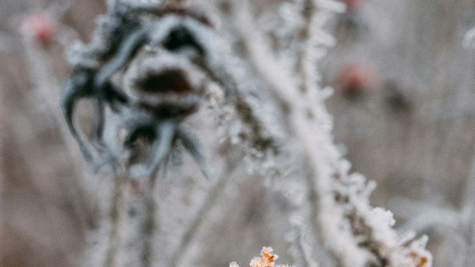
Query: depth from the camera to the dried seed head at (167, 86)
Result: approximately 21.2 cm
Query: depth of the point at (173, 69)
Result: approximately 21.1 cm
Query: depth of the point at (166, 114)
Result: approximately 21.5 cm
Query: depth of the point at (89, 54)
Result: approximately 22.3 cm
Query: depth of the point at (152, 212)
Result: approximately 36.4 cm
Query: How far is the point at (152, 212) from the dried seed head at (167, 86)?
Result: approximately 15.4 cm
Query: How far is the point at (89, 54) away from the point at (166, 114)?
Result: approximately 2.4 cm
